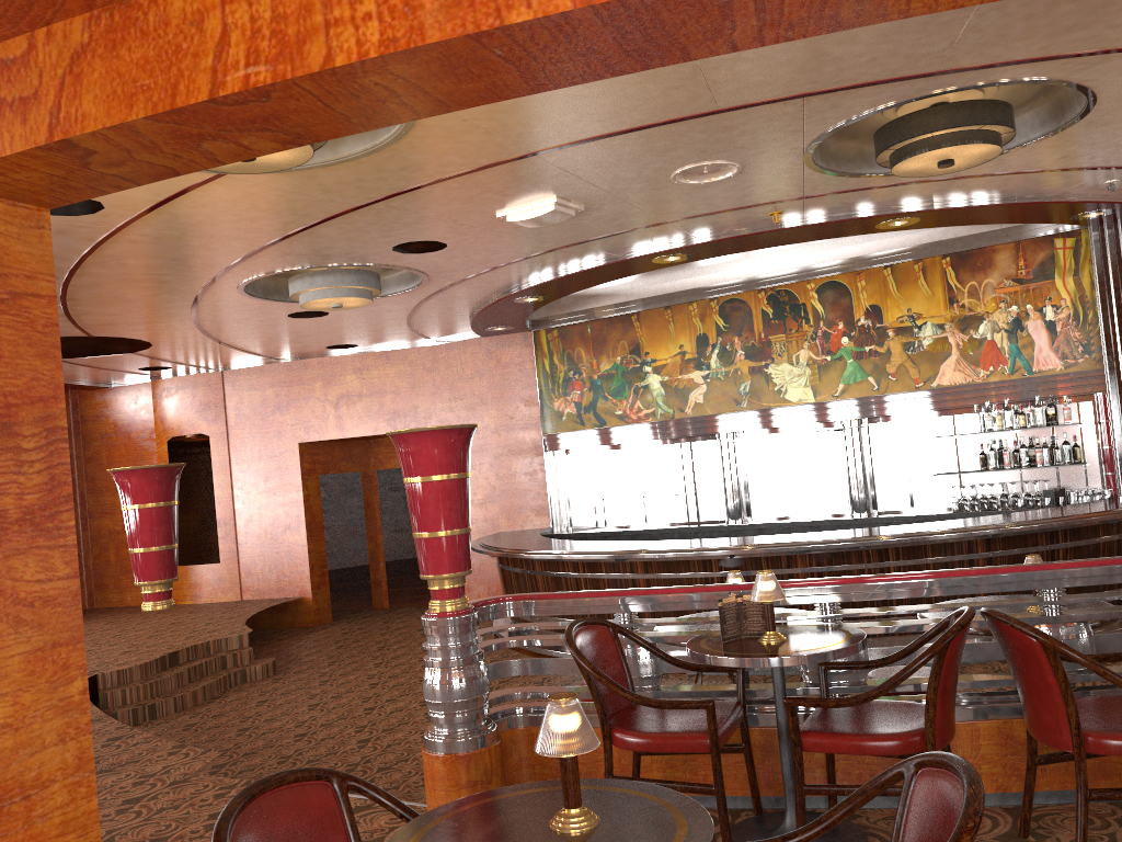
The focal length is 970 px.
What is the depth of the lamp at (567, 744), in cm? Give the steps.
Edge pixels: (567, 692), (567, 836)
Actual size: about 28.3 cm
Apparent size = 836 - 692 = 144 px
Distance from the camera = focal length * actual size / apparent size = 970 * 28.3 / 144 = 190.6 cm
